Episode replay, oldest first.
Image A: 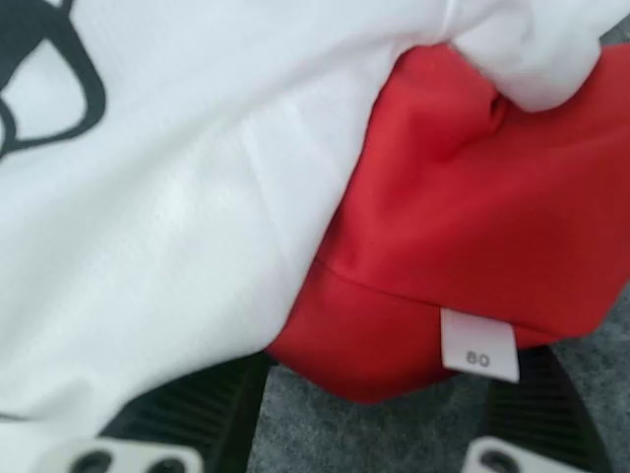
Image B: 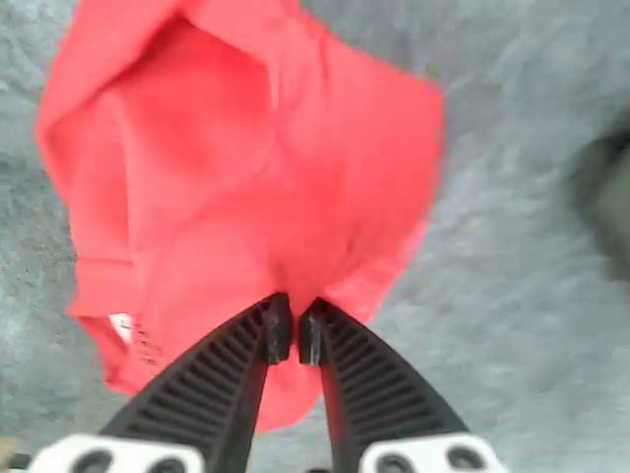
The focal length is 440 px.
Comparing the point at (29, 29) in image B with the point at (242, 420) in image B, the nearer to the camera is the point at (242, 420) in image B.
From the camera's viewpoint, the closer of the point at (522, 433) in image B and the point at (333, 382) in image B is the point at (333, 382) in image B.
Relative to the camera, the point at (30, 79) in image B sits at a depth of 19.6 cm.
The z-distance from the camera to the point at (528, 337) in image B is 22.0 cm.
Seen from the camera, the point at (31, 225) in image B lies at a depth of 21.7 cm.
